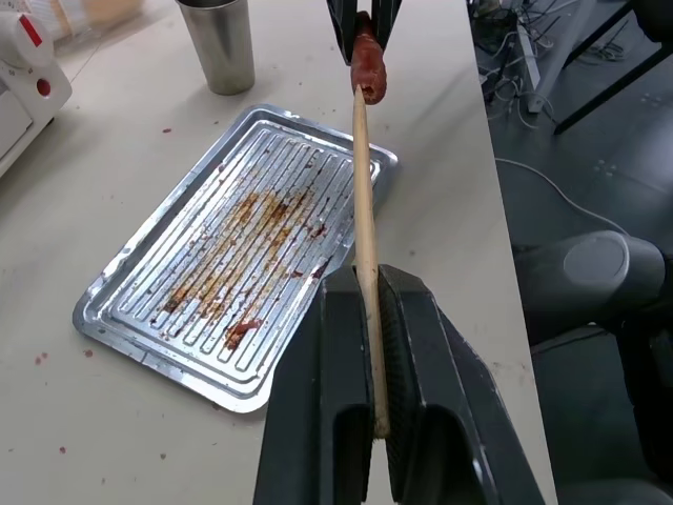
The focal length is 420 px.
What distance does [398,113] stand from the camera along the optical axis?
0.351 m

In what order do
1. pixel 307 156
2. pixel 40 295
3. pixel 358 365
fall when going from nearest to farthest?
pixel 358 365 → pixel 40 295 → pixel 307 156

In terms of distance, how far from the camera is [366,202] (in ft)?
0.388

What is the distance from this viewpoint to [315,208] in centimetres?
29.2

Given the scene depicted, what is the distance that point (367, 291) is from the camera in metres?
0.089

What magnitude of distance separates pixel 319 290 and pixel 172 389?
17.8 cm

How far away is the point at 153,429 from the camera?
0.696ft

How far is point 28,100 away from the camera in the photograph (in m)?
0.303

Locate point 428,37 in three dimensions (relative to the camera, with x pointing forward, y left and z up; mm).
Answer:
(421, -94, 219)

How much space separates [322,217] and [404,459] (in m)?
0.231

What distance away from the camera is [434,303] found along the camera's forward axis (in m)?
0.076

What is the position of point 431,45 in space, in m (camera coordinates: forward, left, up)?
(0.412, -0.095, 0.206)

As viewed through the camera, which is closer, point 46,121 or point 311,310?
point 311,310

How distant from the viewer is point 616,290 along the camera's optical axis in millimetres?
379

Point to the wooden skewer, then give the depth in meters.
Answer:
(365, 221), 0.111 meters

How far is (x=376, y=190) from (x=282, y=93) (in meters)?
0.152

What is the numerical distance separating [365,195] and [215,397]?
0.491ft

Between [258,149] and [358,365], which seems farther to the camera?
[258,149]
